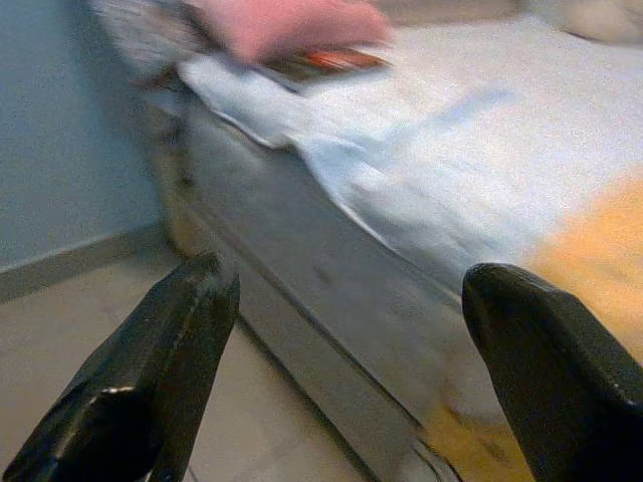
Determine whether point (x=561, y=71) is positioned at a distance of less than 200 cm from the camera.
Yes.

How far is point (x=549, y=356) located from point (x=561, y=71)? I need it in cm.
96.4 cm.

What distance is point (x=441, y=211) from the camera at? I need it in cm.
42.9 cm.

